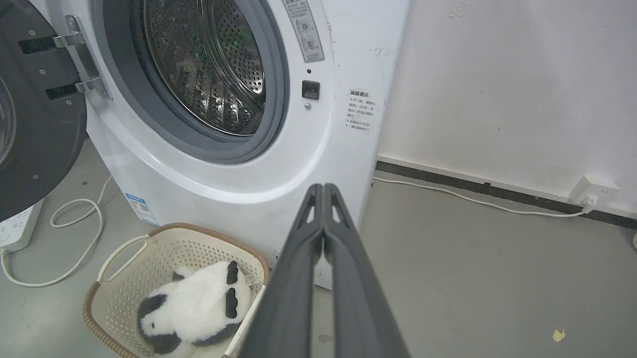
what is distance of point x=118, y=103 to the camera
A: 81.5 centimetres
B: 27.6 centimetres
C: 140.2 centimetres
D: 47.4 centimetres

D

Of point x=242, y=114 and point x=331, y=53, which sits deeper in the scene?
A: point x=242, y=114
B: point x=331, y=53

A

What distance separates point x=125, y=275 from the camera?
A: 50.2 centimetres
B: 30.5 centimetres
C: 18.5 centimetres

A

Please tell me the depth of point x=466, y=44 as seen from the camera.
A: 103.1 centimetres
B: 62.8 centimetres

B

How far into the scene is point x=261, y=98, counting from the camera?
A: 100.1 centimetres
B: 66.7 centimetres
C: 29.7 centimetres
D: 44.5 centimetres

D

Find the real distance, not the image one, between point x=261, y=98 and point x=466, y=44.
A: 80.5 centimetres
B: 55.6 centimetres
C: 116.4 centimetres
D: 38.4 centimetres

B

